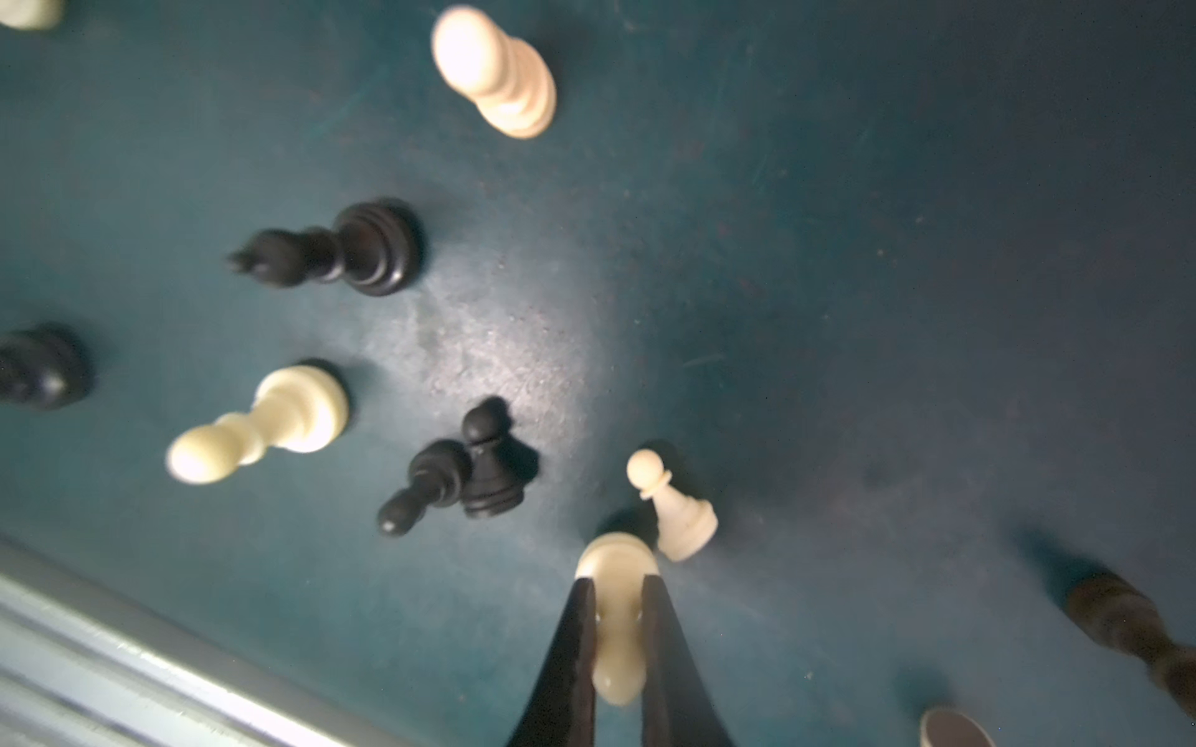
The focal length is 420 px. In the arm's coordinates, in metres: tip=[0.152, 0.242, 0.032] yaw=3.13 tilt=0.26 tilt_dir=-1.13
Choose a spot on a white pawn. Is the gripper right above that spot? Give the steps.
White pawn: at (296, 418)
Going straight down, the gripper lands at: (606, 606)
Error right in the image ≈ -0.078 m
Error up in the image ≈ 0.035 m
Image right, in the arm's axes = (cos(yaw), sin(yaw)) = (cos(3.13), sin(3.13)) = (-1.000, 0.012)
Image up, in the arm's axes = (-sin(yaw), cos(yaw)) = (-0.012, -1.000)
Move = error right × image right + error up × image up = -0.078 × (-1.000, 0.012) + 0.035 × (-0.012, -1.000) = (0.078, -0.036) m
Target = tip + move = (0.152, 0.242) + (0.078, -0.036) = (0.230, 0.206) m
Distance to move = √(0.078² + (-0.036)²) = 0.086 m
Lined up (within 0.02 m)? 0.086 ≥ 0.02, so no
